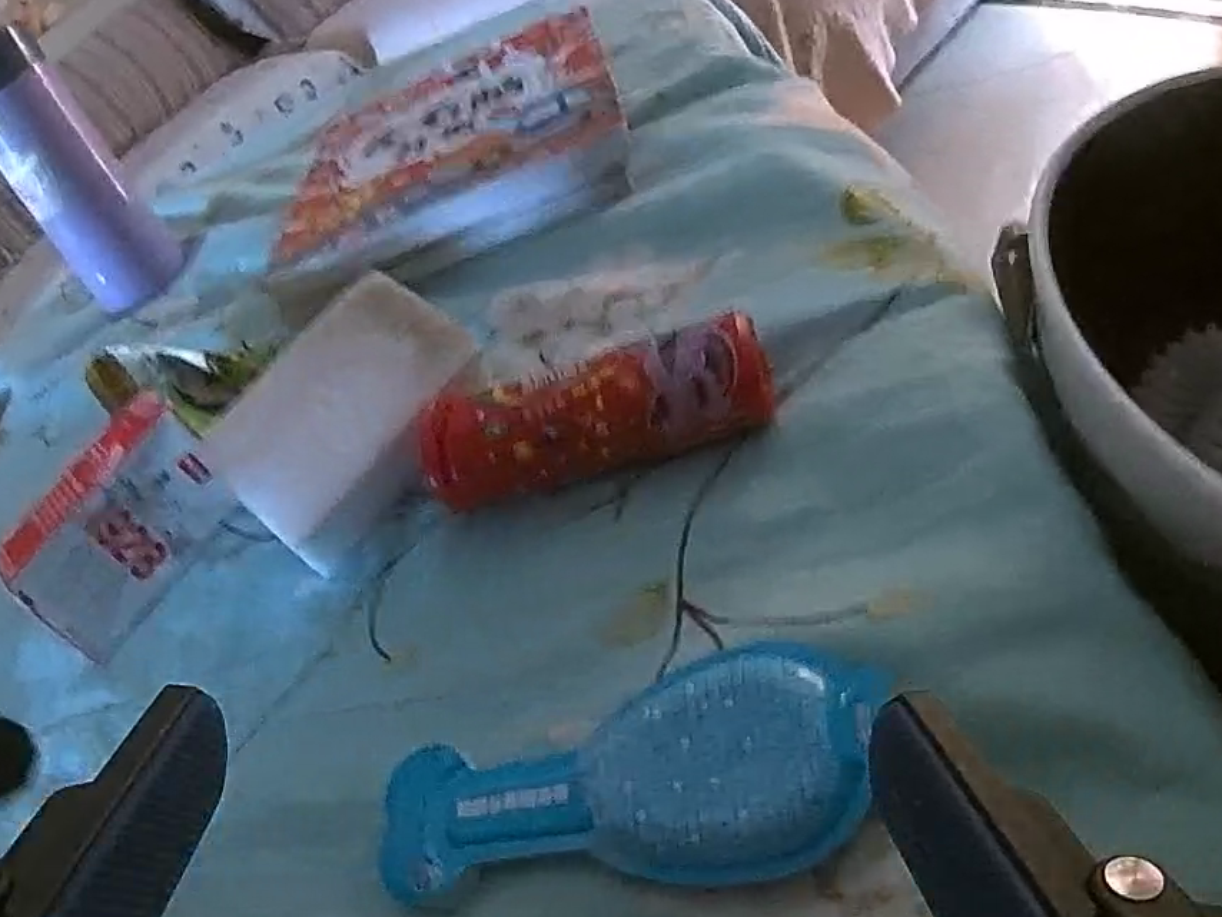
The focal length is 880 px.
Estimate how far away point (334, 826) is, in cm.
18.5
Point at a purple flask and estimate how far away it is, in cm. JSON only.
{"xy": [57, 165], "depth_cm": 43.4}
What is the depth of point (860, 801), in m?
0.133
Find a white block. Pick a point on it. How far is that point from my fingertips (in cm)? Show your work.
Where the fingertips would meet: pixel (545, 696), depth ≈ 12.9 cm
White block: pixel (319, 448), depth ≈ 23.6 cm
Ahead = object depth − fingertip depth = 23.6 − 12.9 = 10.7 cm
Right of the fingertips ≈ -6.1 cm
Down from the fingertips ≈ -3.8 cm
Distance = √(ahead² + right² + down²) = √(10.7² + (-6.1)² + (-3.8)²) = 12.9 cm
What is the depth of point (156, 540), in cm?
27.8
